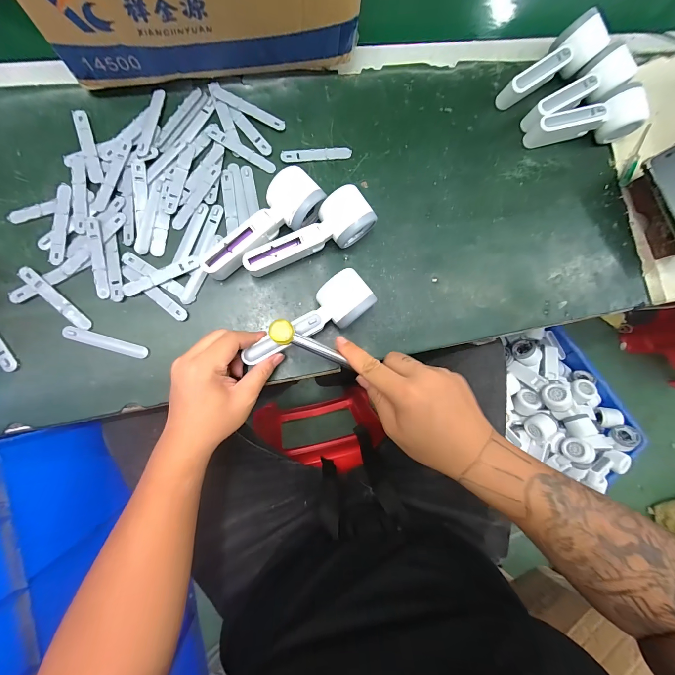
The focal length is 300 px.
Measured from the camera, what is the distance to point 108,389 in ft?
1.130

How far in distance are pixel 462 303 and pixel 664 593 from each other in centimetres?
31.7

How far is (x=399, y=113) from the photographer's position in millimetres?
422

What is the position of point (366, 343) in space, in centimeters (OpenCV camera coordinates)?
(3.9, 0.8, 39.3)

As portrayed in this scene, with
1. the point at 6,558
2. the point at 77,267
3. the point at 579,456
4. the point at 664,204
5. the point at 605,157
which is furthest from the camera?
the point at 579,456

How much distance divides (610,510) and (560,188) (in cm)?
43.6

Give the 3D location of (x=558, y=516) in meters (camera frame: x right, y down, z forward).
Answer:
(0.183, 0.148, 0.244)

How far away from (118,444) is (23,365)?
0.497 feet

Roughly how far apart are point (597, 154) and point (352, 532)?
0.659 metres

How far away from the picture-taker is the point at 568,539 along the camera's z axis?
24.5 cm

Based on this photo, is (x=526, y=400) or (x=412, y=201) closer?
(x=412, y=201)

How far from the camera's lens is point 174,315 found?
0.359m

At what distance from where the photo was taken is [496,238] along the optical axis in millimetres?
429

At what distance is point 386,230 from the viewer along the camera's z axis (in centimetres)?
40.7

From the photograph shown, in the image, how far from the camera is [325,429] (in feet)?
3.473

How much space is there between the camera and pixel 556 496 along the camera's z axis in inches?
9.71

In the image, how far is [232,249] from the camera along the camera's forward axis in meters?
0.342

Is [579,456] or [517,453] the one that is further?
[579,456]

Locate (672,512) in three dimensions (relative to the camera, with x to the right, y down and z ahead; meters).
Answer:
(1.359, 0.708, 1.198)

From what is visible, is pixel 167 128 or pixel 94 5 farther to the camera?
pixel 167 128

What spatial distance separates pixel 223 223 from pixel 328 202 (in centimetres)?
13.9

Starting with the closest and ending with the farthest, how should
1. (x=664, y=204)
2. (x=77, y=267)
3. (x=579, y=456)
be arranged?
(x=77, y=267)
(x=664, y=204)
(x=579, y=456)

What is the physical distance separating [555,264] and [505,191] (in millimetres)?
130
